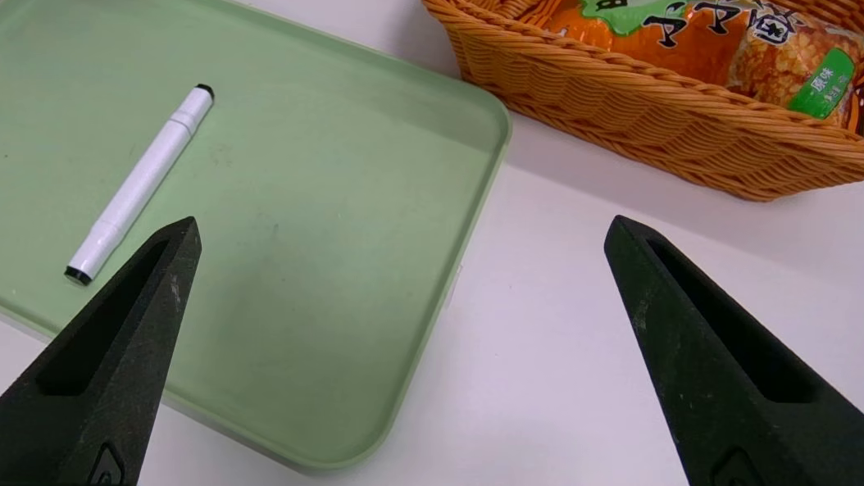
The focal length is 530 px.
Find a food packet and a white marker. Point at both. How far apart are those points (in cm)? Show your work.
Food packet: at (728, 38), depth ~ 30.2 cm
White marker: at (111, 225), depth ~ 30.3 cm
Difference in the image plane ~ 36.9 cm
Depth difference = 30.3 - 30.2 = 0.1 cm
Straight-line distance = sqrt(difference in the image plane**2 + depth difference**2) = sqrt(36.9**2 + 0.1**2) = 36.9 cm
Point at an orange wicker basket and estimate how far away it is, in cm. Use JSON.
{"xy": [738, 145], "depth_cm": 29.5}
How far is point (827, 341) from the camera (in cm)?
30.3
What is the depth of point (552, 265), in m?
0.319
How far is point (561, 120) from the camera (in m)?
0.360
